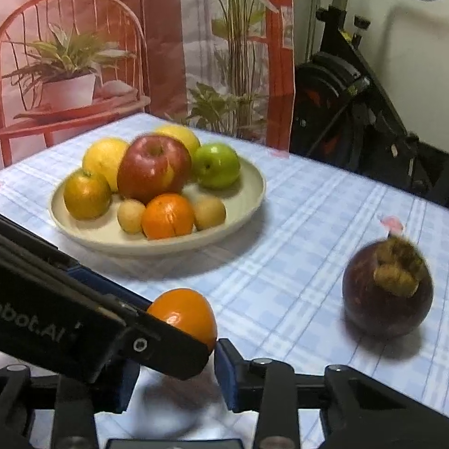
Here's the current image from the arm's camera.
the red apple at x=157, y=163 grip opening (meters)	0.06
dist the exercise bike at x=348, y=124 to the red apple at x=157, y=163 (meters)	0.96
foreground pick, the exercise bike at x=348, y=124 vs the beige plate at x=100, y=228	beige plate
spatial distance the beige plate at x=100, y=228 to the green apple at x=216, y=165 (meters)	0.12
